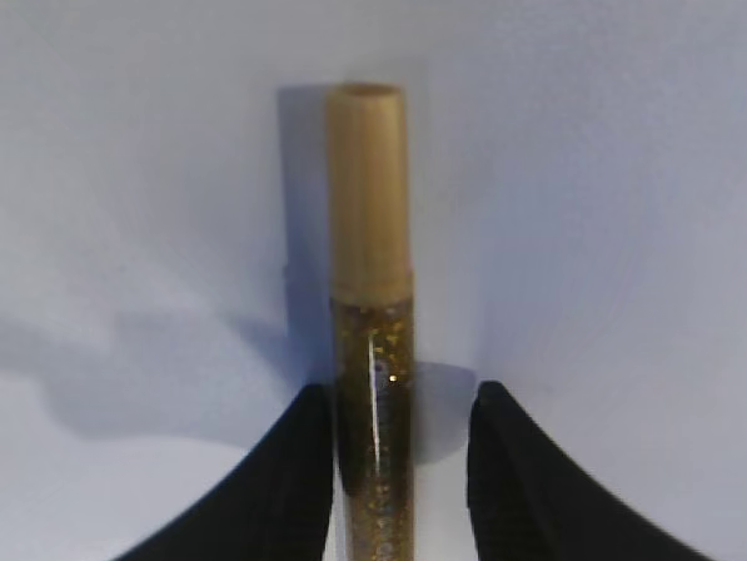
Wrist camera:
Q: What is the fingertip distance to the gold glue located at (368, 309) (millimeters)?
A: 27
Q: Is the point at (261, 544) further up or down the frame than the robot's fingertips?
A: down
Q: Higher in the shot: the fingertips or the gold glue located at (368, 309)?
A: the gold glue located at (368, 309)
